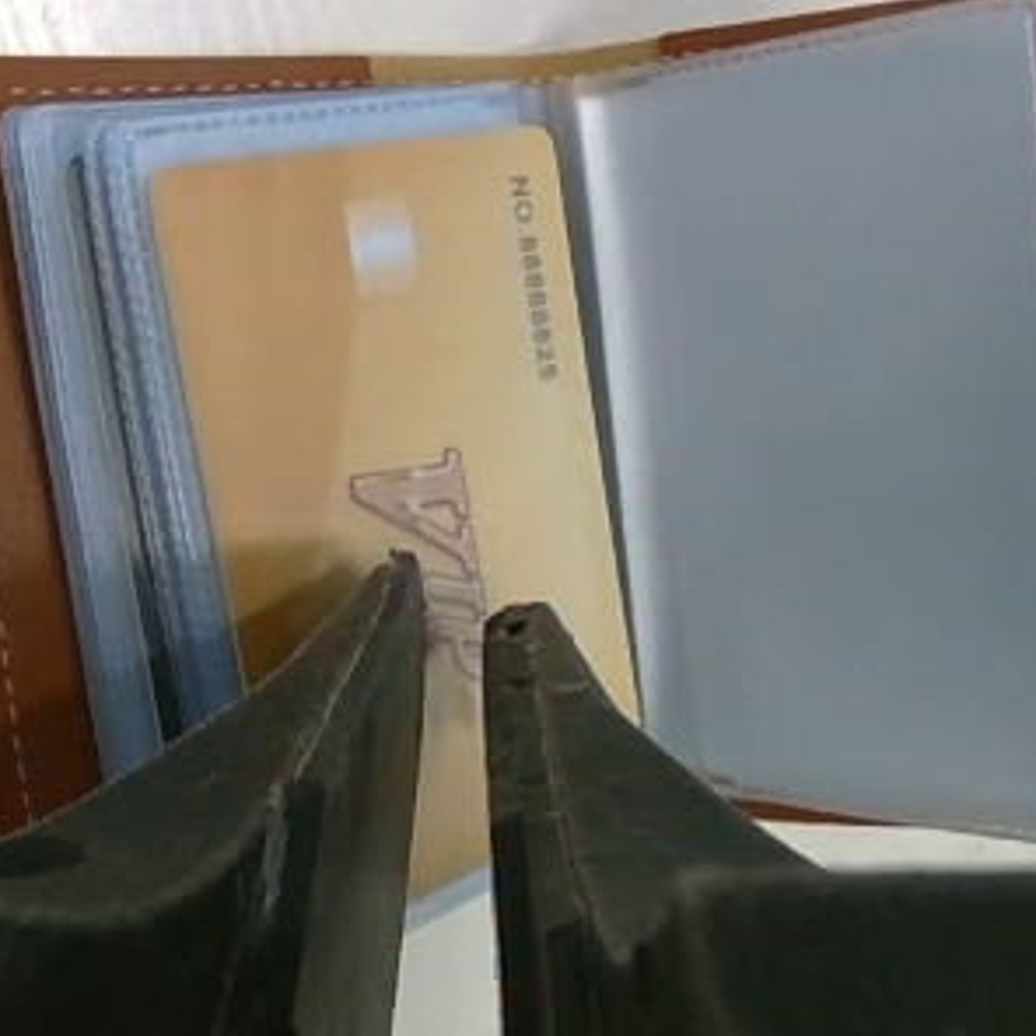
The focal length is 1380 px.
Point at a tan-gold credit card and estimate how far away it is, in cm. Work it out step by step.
Position in the image: (376, 323)
Opposite edges: (349, 150), (458, 873)
Apparent size = sqrt((458 - 349)**2 + (873 - 150)**2) = 731 px
Physical size ~ 8.5 cm
Distance from the camera = focal length * physical size / apparent size = 1380 * 8.5 / 731 = 16.0 cm
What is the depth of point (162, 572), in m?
0.138
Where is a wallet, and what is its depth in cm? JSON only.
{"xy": [915, 421], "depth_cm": 15.8}
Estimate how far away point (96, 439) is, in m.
0.135
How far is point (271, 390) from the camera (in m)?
0.143
